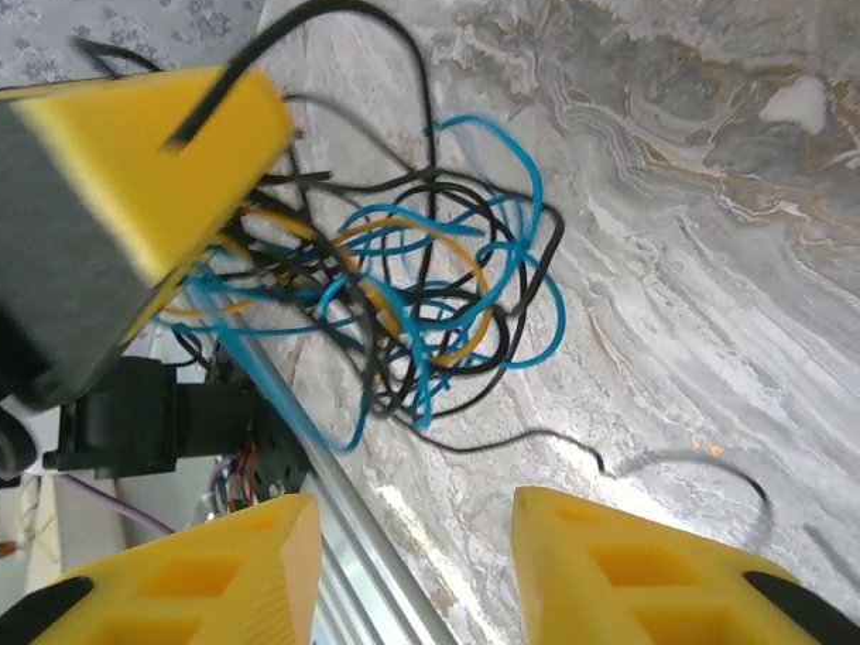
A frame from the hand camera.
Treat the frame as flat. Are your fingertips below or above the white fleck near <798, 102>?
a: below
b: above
a
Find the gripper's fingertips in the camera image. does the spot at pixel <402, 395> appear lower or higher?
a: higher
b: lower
a
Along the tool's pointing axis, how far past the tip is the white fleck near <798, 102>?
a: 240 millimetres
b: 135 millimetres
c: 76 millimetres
b
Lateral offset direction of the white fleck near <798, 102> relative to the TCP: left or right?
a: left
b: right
b
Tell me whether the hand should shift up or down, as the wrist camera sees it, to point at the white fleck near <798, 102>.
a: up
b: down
a
